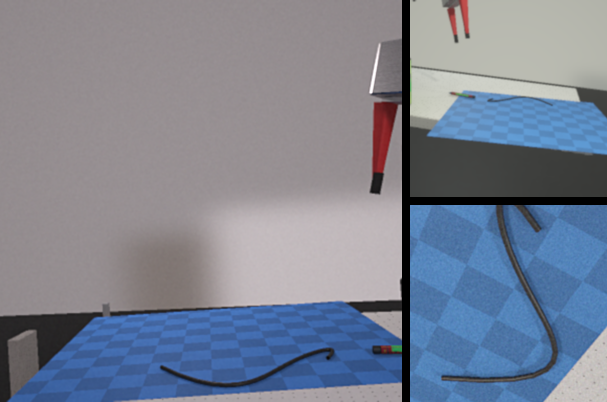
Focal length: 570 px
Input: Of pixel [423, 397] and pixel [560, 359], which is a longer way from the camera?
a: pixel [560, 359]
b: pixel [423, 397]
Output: b
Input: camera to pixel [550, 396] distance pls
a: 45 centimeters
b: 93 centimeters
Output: a
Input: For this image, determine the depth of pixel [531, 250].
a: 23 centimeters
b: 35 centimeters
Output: b
